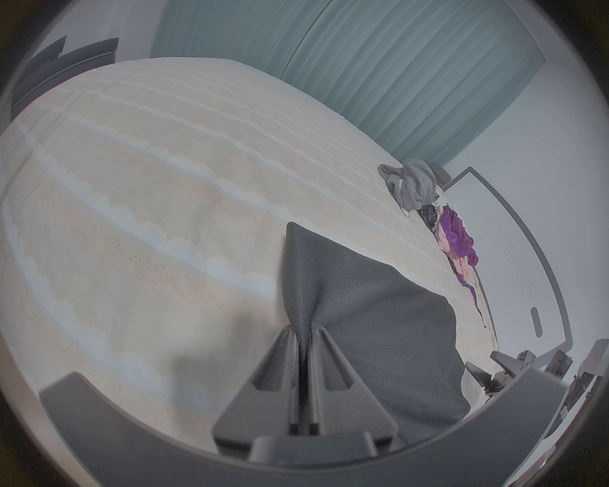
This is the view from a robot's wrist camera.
**Question:** Depth-wise, the spot at pixel x=259, y=182 or the spot at pixel x=337, y=125: which comes first?
**Answer:** the spot at pixel x=259, y=182

**Question:** Where along the depth axis is the spot at pixel x=155, y=282, counting from the camera in centimetres? A rough figure will do.
**Answer:** 8 centimeters

**Question:** How far away from the viewer does the spot at pixel x=248, y=98 sit in centimetres? A rough figure will do.
**Answer:** 30 centimeters

**Question:** Is the spot at pixel x=341, y=260 at a shallower depth than the spot at pixel x=326, y=124? Return a boolean.
**Answer:** true

**Question:** Length of the straight line joining the spot at pixel x=248, y=98 and the spot at pixel x=341, y=260 in centimetres? A rough figure will do.
**Answer:** 42 centimeters

**Question:** Guess how far the spot at pixel x=195, y=258 is from the lens. Use centimetres. A rough figure will do.
**Answer:** 10 centimeters

**Question:** Calculate the distance from the spot at pixel x=326, y=124 to the spot at pixel x=337, y=125. Use centimetres. A rough figure will do.
**Answer:** 13 centimeters

**Question:** The spot at pixel x=195, y=258 from the spot at pixel x=259, y=182, distance in centimetres? A rough figure will do.
**Answer:** 11 centimeters

